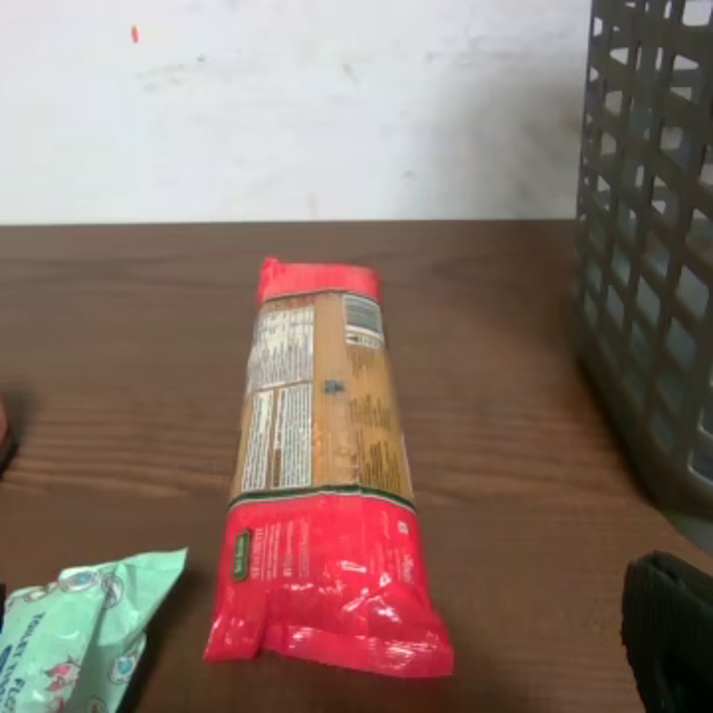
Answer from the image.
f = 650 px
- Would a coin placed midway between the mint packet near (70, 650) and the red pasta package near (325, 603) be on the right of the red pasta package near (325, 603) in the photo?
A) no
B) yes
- A)
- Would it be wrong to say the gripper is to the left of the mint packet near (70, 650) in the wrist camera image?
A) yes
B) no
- A)
